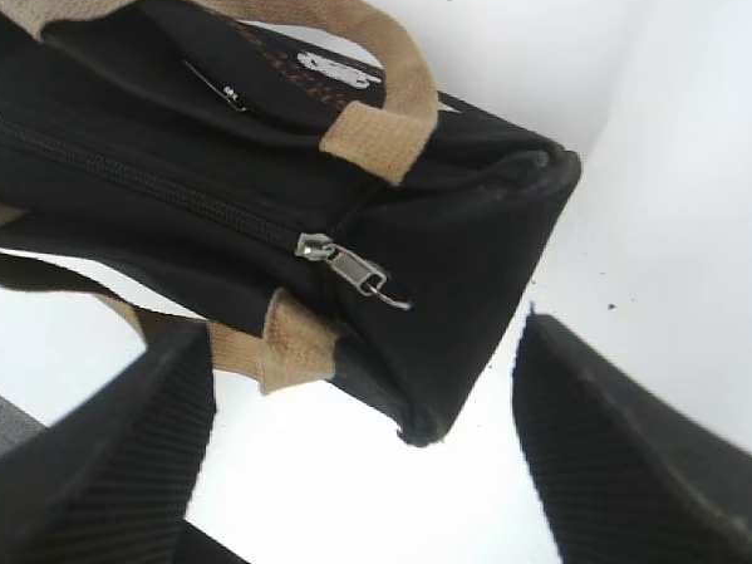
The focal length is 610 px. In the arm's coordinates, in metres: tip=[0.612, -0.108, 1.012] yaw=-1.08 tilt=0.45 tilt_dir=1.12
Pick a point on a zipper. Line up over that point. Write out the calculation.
Zipper: pixel (155, 186)
Going straight down, the gripper lands at: (469, 259)
Error right in the image ≈ -0.076 m
Error up in the image ≈ 0.037 m
Image right, in the arm's axes = (cos(yaw), sin(yaw)) = (cos(-1.08), sin(-1.08)) = (0.471, -0.882)
Image up, in the arm's axes = (-sin(yaw), cos(yaw)) = (0.882, 0.471)
Move = error right × image right + error up × image up = -0.076 × (0.471, -0.882) + 0.037 × (0.882, 0.471) = (-0.003, 0.084) m
Goal = tip + move = (0.612, -0.108) + (-0.003, 0.084) = (0.609, -0.024) m
Distance to move = √((-0.003)² + 0.084²) = 0.084 m
Already lined up (within 0.02 m)? 0.084 ≥ 0.02, so no
